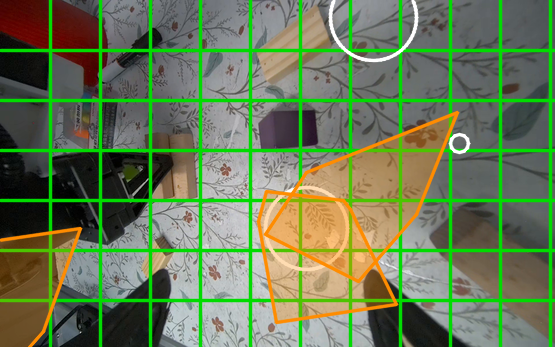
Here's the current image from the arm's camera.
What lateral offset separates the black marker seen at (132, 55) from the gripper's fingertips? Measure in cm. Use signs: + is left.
18

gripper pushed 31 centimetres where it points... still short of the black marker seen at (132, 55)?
No.

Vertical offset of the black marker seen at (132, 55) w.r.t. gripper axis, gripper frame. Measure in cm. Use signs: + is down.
-10

